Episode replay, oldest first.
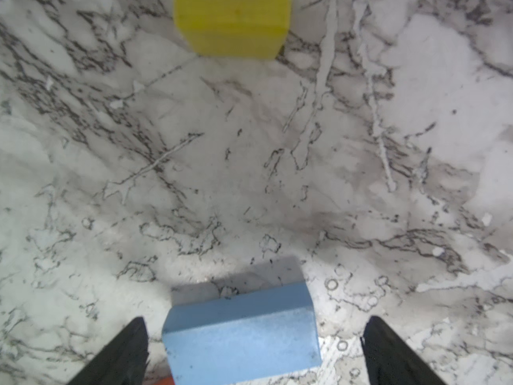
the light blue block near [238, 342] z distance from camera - 10.7 cm
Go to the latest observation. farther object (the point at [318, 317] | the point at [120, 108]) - the point at [318, 317]
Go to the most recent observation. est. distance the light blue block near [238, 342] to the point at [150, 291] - 4.3 cm
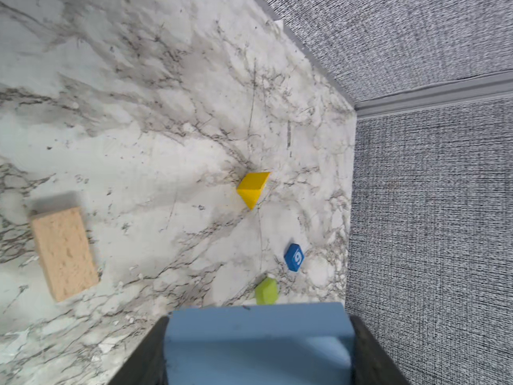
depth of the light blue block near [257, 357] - 8.4 cm
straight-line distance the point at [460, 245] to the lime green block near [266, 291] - 44.7 cm
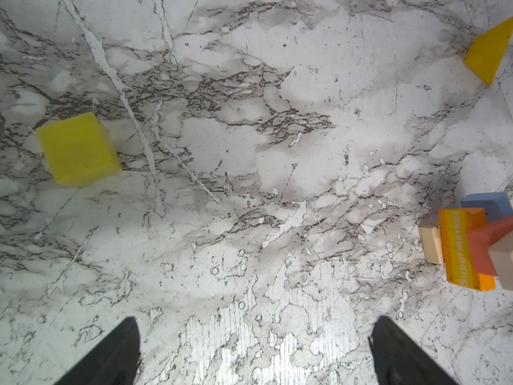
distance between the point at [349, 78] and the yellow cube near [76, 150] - 21.4 cm
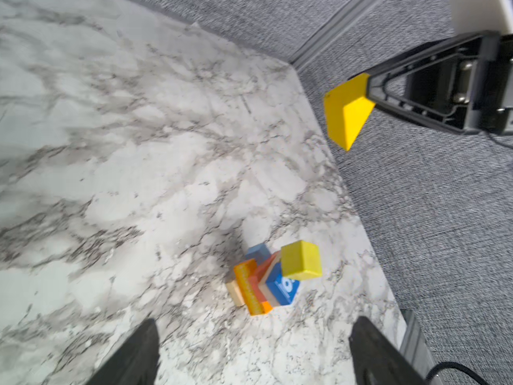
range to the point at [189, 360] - 26.9 cm
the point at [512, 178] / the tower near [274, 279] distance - 59.8 cm
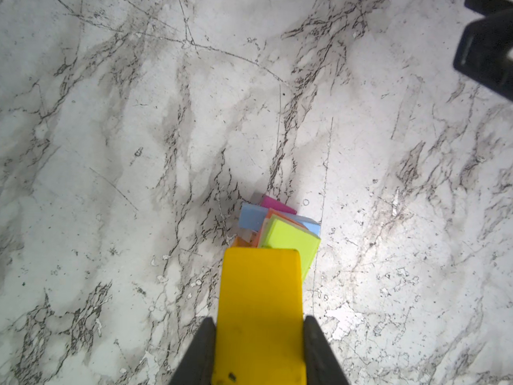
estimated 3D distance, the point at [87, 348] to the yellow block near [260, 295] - 23.3 cm
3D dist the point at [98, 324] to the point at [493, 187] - 38.0 cm
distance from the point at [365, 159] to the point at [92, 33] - 26.0 cm
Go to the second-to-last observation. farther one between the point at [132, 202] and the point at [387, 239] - the point at [387, 239]
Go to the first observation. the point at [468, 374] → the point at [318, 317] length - 8.3 cm
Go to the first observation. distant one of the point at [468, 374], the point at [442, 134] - the point at [468, 374]
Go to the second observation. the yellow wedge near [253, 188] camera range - 32.5 cm
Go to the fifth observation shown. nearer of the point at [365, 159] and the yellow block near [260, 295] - the yellow block near [260, 295]
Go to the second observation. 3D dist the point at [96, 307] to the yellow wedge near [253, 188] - 19.1 cm
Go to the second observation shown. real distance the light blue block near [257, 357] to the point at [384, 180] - 66.9 cm
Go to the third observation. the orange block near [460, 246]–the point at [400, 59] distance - 16.3 cm
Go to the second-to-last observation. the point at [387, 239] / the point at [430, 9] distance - 52.7 cm
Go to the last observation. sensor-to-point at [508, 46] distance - 8.8 cm
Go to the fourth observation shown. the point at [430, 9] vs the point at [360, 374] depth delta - 49.9 cm
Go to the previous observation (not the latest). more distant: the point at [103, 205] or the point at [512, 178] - the point at [512, 178]
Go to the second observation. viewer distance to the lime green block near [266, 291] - 37.3 cm
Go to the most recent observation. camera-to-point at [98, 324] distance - 24.0 cm
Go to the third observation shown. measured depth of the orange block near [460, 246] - 21.4 cm
